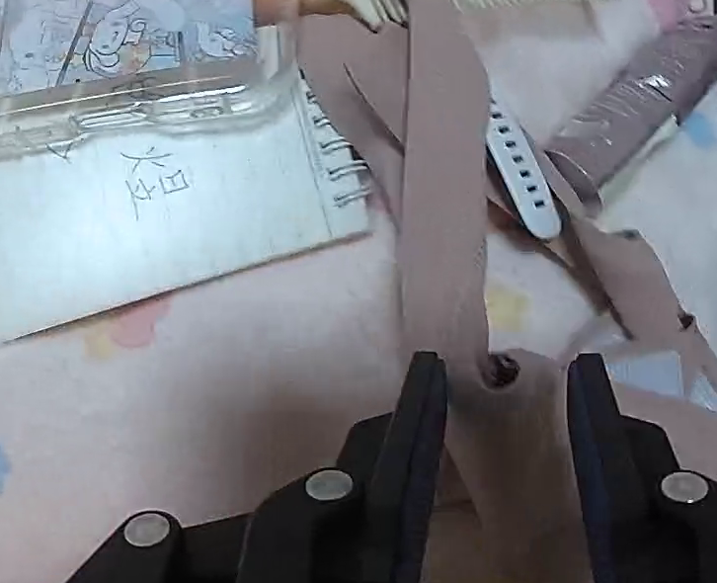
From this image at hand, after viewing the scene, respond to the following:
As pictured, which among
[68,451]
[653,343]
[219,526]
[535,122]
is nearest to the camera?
[219,526]

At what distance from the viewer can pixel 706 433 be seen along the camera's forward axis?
0.555 feet

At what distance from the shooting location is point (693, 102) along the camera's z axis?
0.649ft

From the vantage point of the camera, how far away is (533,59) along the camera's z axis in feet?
0.668

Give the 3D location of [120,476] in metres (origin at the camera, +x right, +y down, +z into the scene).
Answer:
(-0.068, 0.052, 0.155)

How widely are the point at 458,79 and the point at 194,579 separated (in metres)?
0.153

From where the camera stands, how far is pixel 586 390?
105mm

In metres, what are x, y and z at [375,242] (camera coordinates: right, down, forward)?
(0.005, -0.015, 0.183)

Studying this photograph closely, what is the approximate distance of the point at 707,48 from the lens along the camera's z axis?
199mm

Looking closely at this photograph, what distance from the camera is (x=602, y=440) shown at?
9.0 cm

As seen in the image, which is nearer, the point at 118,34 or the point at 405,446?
the point at 405,446

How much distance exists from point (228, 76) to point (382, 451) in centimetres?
11.8

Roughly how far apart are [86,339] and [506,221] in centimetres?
13.4

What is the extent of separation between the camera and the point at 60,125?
0.530 feet

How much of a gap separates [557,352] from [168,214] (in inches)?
4.85

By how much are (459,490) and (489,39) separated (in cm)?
15.3

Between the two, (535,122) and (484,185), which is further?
(535,122)

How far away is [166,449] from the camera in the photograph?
0.159m

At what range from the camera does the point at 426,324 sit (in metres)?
0.172

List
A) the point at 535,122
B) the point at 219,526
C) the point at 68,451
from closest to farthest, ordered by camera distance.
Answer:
the point at 219,526, the point at 68,451, the point at 535,122

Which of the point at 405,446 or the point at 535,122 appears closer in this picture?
the point at 405,446

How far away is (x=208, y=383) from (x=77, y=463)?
4.6cm

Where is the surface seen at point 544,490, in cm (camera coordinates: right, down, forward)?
(5.2, 6.0, 16.8)
